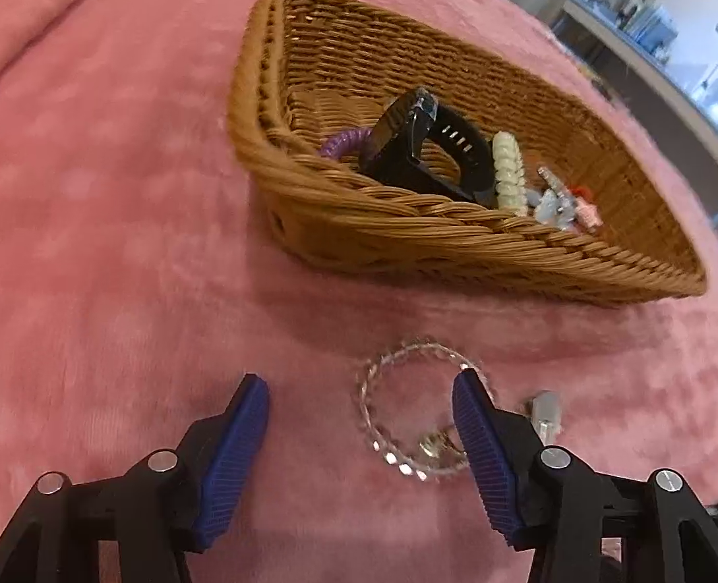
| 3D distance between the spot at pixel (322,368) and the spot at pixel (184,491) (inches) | 2.7 |
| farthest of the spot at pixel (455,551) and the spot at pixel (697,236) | spot at pixel (697,236) |
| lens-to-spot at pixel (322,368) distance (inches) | 5.2 |
